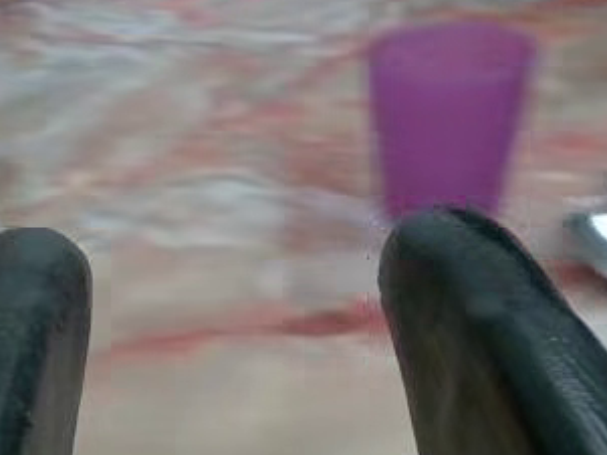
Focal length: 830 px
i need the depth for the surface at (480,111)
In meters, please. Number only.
0.349
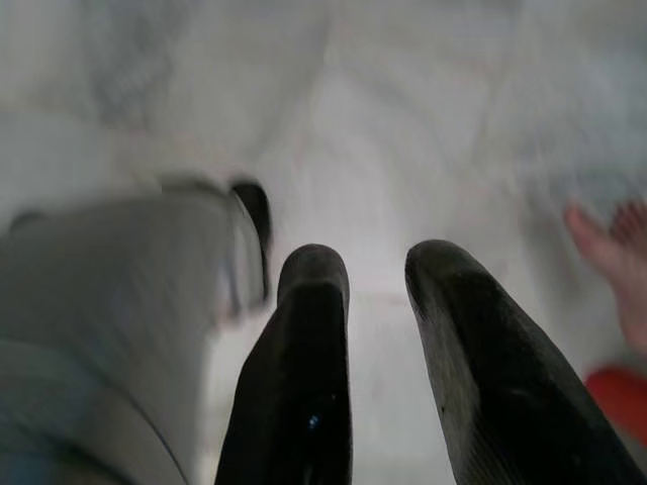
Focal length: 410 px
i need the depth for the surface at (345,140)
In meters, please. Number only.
0.629
